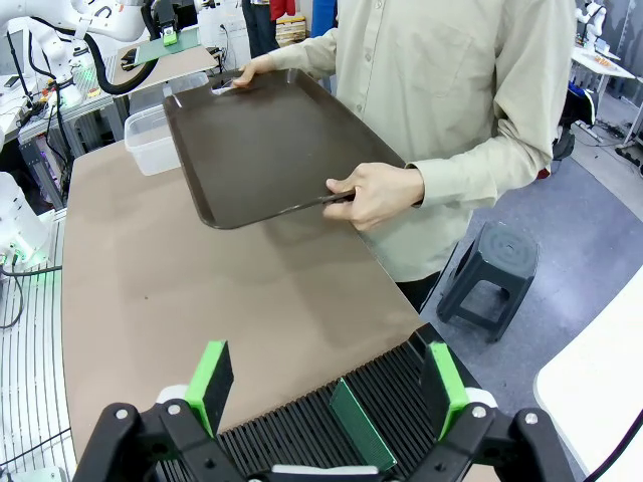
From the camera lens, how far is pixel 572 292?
5.311ft

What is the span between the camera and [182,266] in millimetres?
633

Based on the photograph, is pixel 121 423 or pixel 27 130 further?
pixel 27 130

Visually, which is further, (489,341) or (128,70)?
(128,70)

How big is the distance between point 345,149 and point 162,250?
15.65 inches

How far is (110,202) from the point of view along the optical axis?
755 mm

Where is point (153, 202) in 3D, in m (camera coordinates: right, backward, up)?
(-0.383, -0.752, 0.113)

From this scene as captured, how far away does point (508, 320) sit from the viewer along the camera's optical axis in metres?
1.356

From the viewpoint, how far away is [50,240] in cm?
84.5

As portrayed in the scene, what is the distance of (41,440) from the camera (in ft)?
1.626

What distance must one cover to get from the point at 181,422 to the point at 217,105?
69.0 centimetres

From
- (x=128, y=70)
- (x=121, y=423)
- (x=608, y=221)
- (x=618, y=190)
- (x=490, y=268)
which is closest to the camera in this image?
(x=121, y=423)

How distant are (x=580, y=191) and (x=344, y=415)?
107.42 inches

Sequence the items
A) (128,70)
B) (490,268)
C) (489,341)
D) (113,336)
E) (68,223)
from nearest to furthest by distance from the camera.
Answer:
(113,336)
(68,223)
(490,268)
(489,341)
(128,70)

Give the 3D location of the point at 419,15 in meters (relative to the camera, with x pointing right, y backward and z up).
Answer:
(0.143, -0.429, 0.344)

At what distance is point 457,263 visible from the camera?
1.768m

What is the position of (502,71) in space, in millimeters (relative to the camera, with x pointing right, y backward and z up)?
(262, -427, 260)

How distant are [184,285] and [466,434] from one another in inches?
23.41

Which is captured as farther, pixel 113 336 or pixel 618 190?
pixel 618 190

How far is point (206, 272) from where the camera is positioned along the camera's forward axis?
625mm

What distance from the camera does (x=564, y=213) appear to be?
2044 millimetres

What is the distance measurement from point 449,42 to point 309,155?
0.283 metres

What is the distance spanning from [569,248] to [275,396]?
2.091 metres
